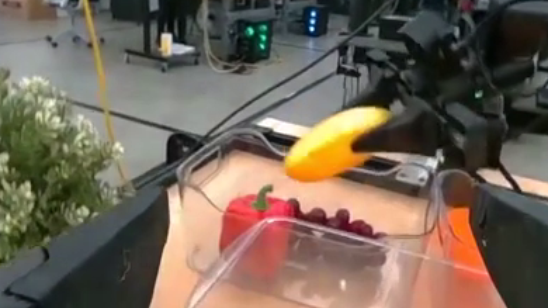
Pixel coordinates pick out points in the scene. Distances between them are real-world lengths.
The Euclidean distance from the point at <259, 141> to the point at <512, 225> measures 69.9 centimetres.
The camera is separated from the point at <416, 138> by 41.4 centimetres.
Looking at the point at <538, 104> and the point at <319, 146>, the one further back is the point at <538, 104>.
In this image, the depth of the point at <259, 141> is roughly 78.5 centimetres.
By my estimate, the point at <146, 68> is 468.5 centimetres from the camera.
